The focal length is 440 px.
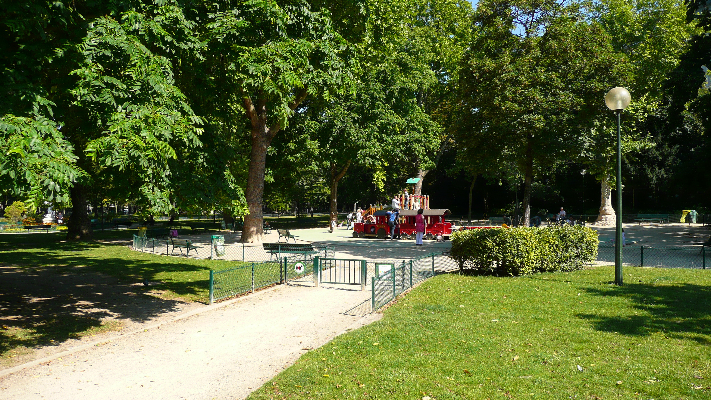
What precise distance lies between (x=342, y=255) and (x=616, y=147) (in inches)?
428

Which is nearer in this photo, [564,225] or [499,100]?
[564,225]

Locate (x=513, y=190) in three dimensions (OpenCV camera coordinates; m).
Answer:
(17.52, -1.03, 48.81)

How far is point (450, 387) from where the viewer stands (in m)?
5.22

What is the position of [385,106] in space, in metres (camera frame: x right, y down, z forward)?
(2.35, -7.19, 34.03)

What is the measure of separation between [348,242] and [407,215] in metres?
4.00

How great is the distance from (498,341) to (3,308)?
10.6m

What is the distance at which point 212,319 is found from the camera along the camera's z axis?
920 cm

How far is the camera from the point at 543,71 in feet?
59.6

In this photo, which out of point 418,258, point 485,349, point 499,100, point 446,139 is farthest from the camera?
point 446,139

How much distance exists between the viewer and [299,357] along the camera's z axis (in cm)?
661

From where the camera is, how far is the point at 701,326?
7.40m

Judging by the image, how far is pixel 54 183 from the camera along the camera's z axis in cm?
582

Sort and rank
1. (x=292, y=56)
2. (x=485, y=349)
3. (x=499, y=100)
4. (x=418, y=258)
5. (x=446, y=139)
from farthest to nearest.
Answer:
1. (x=446, y=139)
2. (x=499, y=100)
3. (x=418, y=258)
4. (x=292, y=56)
5. (x=485, y=349)

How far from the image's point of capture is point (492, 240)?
12.8 meters

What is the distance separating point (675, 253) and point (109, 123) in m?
19.3

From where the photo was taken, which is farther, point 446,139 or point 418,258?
point 446,139

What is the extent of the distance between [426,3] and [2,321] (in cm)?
3848

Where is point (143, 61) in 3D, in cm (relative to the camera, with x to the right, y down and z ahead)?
(-361, -236, 751)

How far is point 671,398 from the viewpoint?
476 centimetres

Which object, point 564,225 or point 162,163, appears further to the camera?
point 564,225

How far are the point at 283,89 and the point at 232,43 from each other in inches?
61.7

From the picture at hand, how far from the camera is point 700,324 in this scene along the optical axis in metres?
7.52
